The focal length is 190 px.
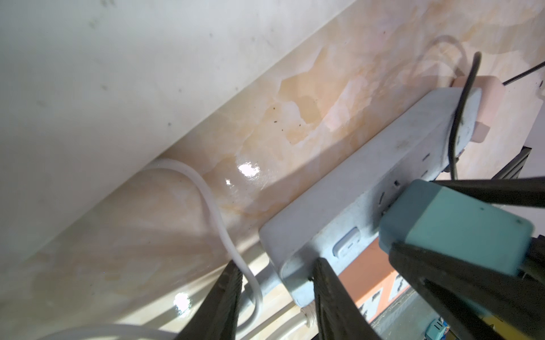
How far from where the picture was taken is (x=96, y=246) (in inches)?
2.61

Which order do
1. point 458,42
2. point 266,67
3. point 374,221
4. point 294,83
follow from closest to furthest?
point 266,67, point 294,83, point 374,221, point 458,42

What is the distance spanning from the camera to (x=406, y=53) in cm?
11.5

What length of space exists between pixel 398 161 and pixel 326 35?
0.224ft

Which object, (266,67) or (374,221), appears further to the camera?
(374,221)

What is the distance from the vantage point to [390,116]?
0.13m

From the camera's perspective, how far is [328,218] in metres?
0.09

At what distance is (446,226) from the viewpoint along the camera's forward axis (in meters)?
0.09

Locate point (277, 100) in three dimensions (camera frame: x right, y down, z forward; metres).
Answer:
(0.002, -0.026, 0.082)

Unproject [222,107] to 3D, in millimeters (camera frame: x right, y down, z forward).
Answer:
(-20, -20, 72)

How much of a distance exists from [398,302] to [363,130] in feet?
0.95

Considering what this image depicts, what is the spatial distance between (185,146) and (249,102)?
29 millimetres

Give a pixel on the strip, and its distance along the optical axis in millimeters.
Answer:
(368, 182), 96 millimeters

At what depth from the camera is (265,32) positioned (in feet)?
0.19

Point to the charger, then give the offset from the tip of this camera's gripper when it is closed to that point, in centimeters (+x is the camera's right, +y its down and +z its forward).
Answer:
(459, 229), offset (8.2, -2.3, -1.2)

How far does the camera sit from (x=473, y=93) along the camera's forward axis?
12.1cm

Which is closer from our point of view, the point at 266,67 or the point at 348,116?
the point at 266,67

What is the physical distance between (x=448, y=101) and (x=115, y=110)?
6.77 inches

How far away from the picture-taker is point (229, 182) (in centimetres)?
8.4
